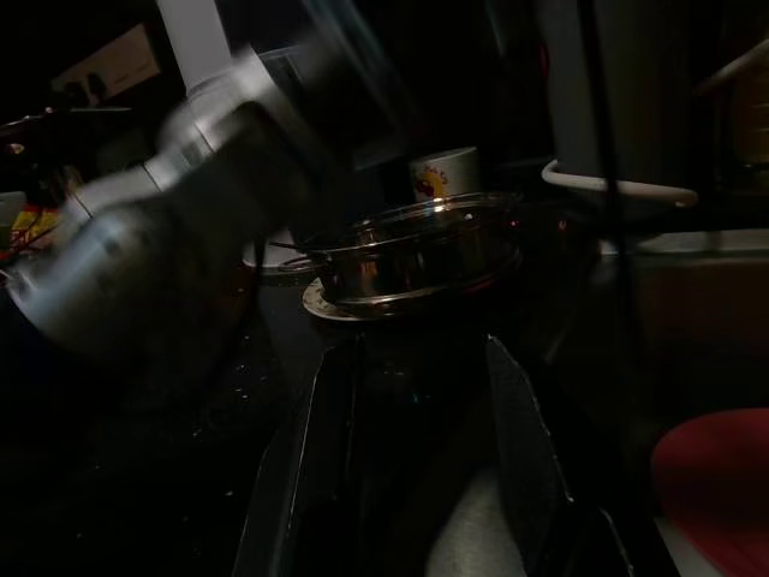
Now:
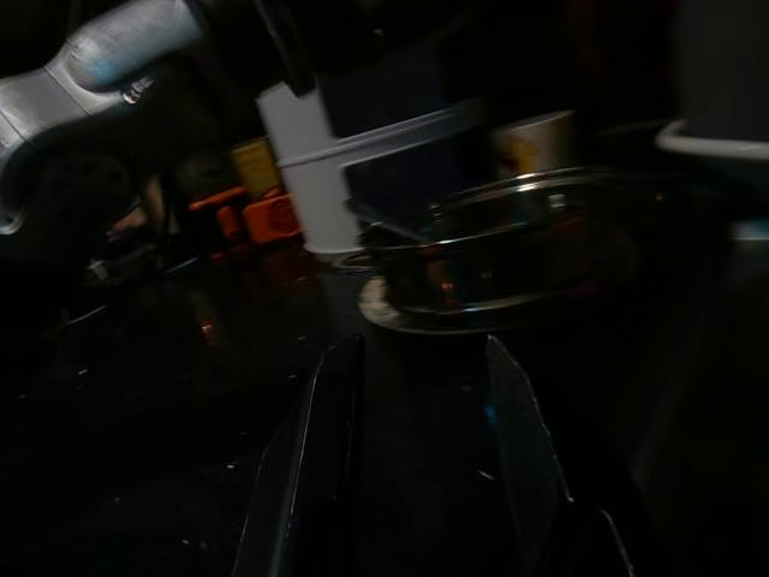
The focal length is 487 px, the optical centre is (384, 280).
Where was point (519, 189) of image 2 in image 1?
[434, 209]
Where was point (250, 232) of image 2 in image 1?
hidden
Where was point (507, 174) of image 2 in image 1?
[425, 198]
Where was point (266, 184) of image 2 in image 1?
hidden
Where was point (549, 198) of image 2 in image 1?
[456, 215]
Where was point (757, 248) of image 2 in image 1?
[613, 259]
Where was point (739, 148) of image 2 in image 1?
[595, 182]
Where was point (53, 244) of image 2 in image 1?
moved
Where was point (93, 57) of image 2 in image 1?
moved
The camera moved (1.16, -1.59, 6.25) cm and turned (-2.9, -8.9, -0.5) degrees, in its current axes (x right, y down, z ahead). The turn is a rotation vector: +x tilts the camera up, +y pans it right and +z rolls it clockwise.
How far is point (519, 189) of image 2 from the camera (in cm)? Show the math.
Same point in image 1: (434, 209)
Lens distortion: small
With the camera's turn undone = (434, 209) rotated by (2.9, 8.9, 0.5) degrees = (514, 182)
Disparity in y = 182 - 189 = -7 px, too small to triangulate
Depth ≈ 33.2 cm
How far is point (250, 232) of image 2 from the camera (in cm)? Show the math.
Same point in image 1: hidden, so can't triangulate
Depth ≈ 68.4 cm
